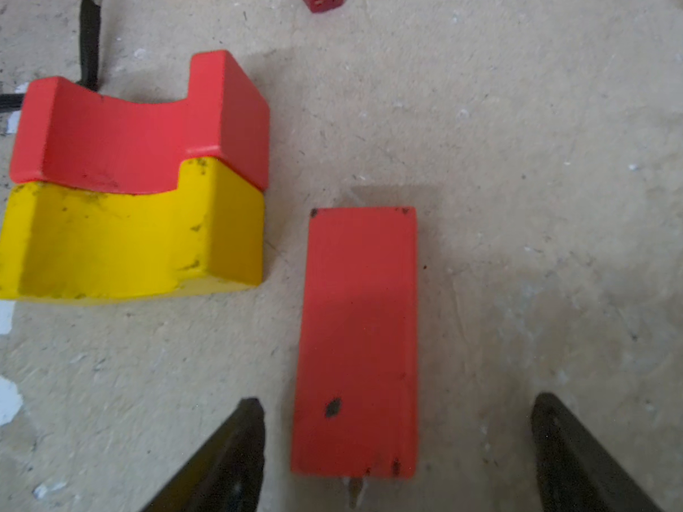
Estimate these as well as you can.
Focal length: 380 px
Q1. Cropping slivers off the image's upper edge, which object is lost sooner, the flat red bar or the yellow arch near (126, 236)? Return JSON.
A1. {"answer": "the yellow arch"}

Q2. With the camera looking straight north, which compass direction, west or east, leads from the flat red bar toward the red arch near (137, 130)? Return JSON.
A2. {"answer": "west"}

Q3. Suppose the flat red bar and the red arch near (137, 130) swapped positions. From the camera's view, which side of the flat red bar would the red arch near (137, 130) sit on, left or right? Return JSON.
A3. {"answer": "right"}

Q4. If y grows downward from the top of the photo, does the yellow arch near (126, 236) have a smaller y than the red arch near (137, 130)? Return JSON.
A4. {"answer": "no"}

